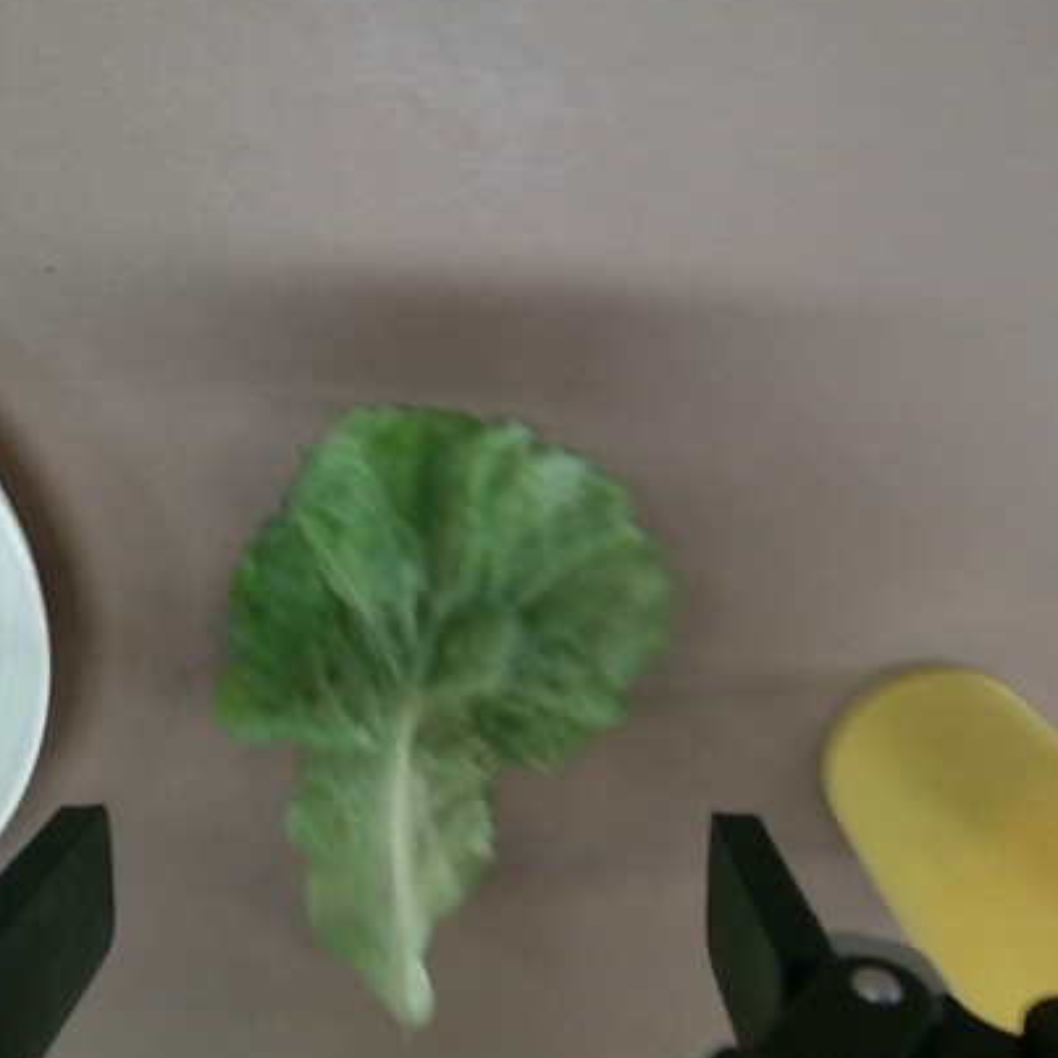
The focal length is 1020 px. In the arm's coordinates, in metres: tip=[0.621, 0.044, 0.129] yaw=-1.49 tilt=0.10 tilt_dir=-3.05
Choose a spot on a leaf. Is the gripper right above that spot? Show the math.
Leaf: pixel (434, 652)
Where the gripper would land: (442, 598)
Offset right in the image ≈ -0.002 m
Offset up in the image ≈ -0.014 m
Image right, in the arm's axes = (cos(yaw), sin(yaw)) = (cos(-1.49), sin(-1.49)) = (0.081, -0.997)
Image up, in the arm's axes = (-sin(yaw), cos(yaw)) = (0.997, 0.081)
Move = offset right × image right + offset up × image up = -0.002 × (0.081, -0.997) + (-0.014) × (0.997, 0.081) = (-0.014, 0.001) m
New position = tip + move = (0.621, 0.044) + (-0.014, 0.001) = (0.607, 0.045) m
Distance to move = √((-0.014)² + 0.001²) = 0.014 m
Lined up (within 0.02 m)? 0.014 < 0.02, so yes
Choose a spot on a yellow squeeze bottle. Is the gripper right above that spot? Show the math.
Yellow squeeze bottle: pixel (1046, 883)
Where the gripper would land: (442, 598)
Offset right in the image ≈ 0.130 m
Offset up in the image ≈ -0.040 m
Image right, in the arm's axes = (cos(yaw), sin(yaw)) = (cos(-1.49), sin(-1.49)) = (0.081, -0.997)
Image up, in the arm's axes = (-sin(yaw), cos(yaw)) = (0.997, 0.081)
Move = offset right × image right + offset up × image up = 0.130 × (0.081, -0.997) + (-0.040) × (0.997, 0.081) = (-0.029, -0.133) m
New position = tip + move = (0.621, 0.044) + (-0.029, -0.133) = (0.592, -0.089) m
Distance to move = √((-0.029)² + (-0.133)²) = 0.136 m
Lined up (within 0.02 m)? 0.136 ≥ 0.02, so no
